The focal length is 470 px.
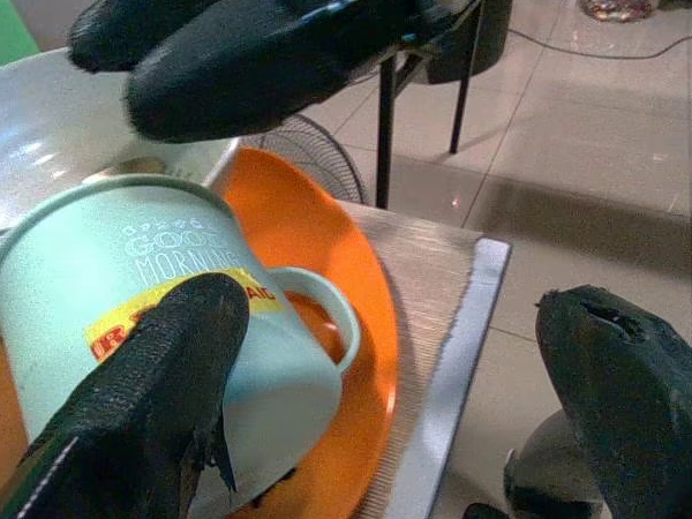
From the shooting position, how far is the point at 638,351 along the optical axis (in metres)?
0.07

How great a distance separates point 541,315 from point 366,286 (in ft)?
0.36

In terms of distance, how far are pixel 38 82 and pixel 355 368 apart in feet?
0.69

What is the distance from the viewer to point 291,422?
12.1 cm

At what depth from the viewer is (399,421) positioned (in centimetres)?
17.5

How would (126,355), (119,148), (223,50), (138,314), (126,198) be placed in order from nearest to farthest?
(126,355), (223,50), (138,314), (126,198), (119,148)

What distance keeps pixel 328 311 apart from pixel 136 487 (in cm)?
13.8

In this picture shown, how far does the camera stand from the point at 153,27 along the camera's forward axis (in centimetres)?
12.2

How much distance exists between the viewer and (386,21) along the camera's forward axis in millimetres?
90

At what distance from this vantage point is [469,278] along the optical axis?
0.22 meters

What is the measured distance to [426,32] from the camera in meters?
0.10

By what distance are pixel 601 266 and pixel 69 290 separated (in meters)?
1.14

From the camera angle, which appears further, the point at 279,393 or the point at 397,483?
the point at 397,483

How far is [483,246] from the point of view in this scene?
23.0 centimetres

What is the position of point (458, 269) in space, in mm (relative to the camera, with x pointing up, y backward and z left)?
(-5, -221, -53)

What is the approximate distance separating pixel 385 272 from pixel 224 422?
13.4cm

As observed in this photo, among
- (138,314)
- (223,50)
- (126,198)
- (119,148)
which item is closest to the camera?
(223,50)

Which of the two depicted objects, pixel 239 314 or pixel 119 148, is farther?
pixel 119 148

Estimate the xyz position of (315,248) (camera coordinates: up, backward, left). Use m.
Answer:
(0.005, -0.224, 0.014)

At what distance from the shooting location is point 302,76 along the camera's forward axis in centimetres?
9.1

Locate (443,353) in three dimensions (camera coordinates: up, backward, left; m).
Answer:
(-0.039, -0.193, -0.040)

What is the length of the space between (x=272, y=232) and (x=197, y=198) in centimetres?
8.3

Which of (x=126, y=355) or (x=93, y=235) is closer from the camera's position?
(x=126, y=355)
